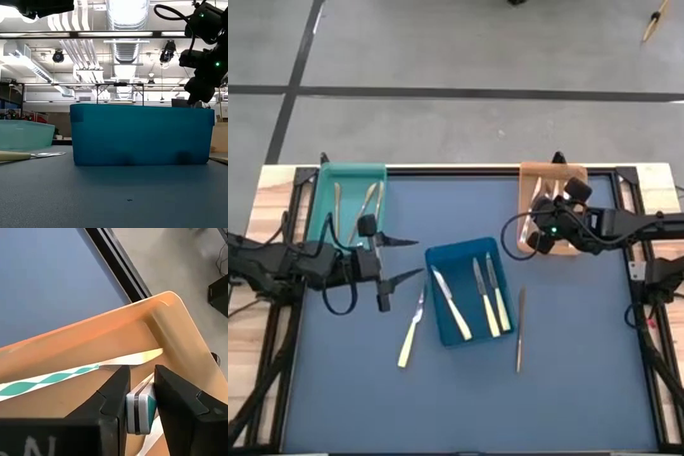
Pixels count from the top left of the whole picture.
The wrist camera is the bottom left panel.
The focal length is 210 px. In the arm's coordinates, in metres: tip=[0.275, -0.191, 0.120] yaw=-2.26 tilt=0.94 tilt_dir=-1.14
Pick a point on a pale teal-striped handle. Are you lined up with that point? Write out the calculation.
Pale teal-striped handle: pixel (137, 411)
Spot straight below the gripper: (71, 406)
Gap right in the image ≈ -0.018 m (as if seen from straight overhead; perspective puts the point's pixel right of the landing spot)
Gap up in the image ≈ -0.021 m
Image right, in the arm's axes = (cos(yaw), sin(yaw)) = (cos(-2.26), sin(-2.26)) = (-0.636, -0.772)
Image up, in the arm's axes = (-sin(yaw), cos(yaw)) = (0.772, -0.636)
Move = gap right · image right + gap up · image up = -0.018 · (-0.636, -0.772) + (-0.021) · (0.772, -0.636) = (-0.005, 0.027) m
New position = tip + move = (0.275, -0.191) + (-0.005, 0.027) = (0.270, -0.164) m
Distance to move = √((-0.005)² + 0.027²) = 0.027 m
Lined up (within 0.02 m)? 0.027 ≥ 0.02, so no
